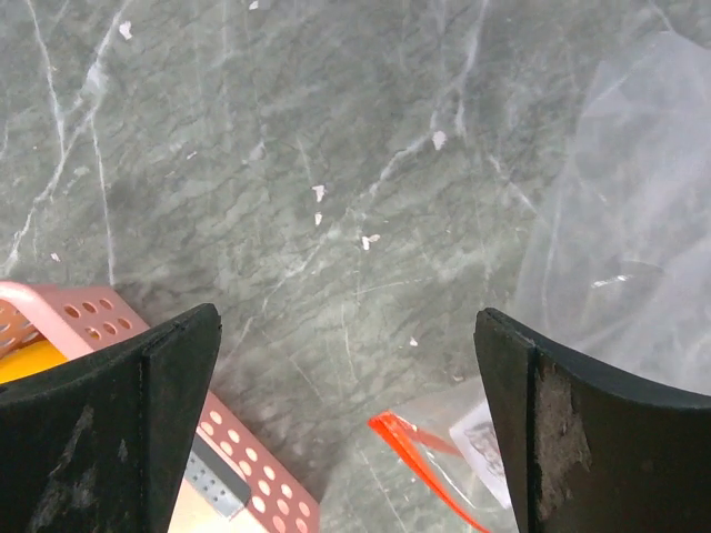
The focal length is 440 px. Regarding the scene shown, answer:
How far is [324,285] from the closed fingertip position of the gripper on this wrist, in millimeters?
117

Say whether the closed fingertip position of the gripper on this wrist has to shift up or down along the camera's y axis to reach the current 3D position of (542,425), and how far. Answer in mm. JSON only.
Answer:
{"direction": "down", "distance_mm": 20}

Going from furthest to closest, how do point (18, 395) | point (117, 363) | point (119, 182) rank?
point (119, 182) → point (117, 363) → point (18, 395)

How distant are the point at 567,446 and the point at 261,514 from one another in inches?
6.40

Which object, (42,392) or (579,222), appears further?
(579,222)

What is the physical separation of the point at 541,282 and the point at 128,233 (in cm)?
25.2

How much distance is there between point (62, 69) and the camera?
0.254 m

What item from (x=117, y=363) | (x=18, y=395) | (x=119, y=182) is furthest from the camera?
(x=119, y=182)

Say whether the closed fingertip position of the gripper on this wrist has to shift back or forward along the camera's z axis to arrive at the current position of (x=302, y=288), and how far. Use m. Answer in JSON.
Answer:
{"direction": "forward", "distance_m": 0.115}

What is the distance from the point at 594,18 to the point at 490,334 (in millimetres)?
229

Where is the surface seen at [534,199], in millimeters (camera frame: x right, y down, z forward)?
(103, -39, 263)

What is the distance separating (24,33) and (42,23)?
1.2 cm

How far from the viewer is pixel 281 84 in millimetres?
256

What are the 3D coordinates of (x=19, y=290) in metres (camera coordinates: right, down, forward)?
(-0.144, 0.011, 0.180)

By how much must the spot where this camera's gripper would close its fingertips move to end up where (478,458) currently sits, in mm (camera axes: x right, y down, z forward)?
(54, 70, 44)

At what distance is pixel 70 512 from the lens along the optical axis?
0.241 ft

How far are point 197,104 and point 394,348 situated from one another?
0.187 metres

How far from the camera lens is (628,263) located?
26.6 cm

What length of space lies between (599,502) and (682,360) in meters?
0.251

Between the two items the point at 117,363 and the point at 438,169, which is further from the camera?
the point at 438,169

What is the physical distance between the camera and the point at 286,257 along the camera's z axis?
263 mm

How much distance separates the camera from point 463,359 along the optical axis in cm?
26.9

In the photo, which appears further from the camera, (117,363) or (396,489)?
(396,489)

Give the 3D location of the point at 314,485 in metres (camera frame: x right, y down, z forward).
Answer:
(-0.031, 0.140, 0.273)

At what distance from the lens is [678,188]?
0.865 feet

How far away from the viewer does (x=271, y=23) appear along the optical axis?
25.4 centimetres

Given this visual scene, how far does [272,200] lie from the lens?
26.1 cm
